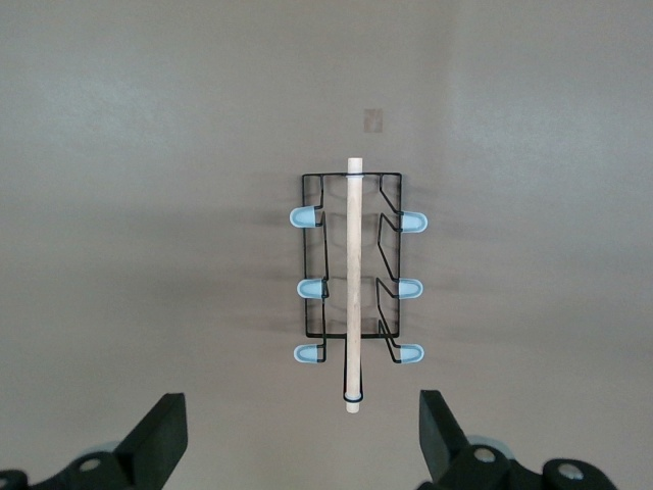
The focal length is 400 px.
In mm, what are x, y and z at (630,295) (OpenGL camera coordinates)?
(407, -63, -532)

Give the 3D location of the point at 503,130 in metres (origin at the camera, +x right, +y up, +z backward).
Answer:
(0.221, 0.151, -0.499)

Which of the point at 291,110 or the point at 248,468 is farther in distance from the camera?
the point at 248,468

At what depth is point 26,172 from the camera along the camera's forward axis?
0.538m

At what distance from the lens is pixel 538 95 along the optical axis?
490 millimetres

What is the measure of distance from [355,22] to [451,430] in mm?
495

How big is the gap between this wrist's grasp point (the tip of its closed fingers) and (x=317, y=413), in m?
0.459

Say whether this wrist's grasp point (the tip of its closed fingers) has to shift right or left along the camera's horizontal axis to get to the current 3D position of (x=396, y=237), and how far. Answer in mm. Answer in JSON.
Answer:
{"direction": "right", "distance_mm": 100}

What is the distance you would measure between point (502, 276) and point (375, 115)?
27.3cm

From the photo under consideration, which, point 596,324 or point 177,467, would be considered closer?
point 596,324

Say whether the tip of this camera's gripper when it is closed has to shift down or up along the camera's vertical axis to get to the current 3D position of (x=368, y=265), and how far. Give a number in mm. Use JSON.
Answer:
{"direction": "up", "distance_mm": 40}

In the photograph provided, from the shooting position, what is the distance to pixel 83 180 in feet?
1.760

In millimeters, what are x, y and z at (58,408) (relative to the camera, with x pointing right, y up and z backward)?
(-418, -246, -604)

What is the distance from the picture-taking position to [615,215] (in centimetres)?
51.3

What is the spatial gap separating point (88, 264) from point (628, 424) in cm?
80.7

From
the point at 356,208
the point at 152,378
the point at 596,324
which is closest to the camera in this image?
the point at 356,208

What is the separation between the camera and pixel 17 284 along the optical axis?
0.569 m

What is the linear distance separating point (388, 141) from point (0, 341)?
636 millimetres

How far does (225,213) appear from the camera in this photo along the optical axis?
0.536 meters

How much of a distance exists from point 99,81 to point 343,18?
0.325 metres

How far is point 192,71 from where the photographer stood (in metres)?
0.504

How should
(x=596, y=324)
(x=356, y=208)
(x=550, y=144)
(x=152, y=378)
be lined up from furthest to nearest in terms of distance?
1. (x=152, y=378)
2. (x=596, y=324)
3. (x=550, y=144)
4. (x=356, y=208)

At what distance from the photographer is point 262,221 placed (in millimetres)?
536

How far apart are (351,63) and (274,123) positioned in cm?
12.1

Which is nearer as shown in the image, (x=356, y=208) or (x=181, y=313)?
(x=356, y=208)

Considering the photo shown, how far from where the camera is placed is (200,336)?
1.874 feet

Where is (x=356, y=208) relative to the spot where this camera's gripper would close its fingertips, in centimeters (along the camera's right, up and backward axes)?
(3.5, 10.0, -20.6)
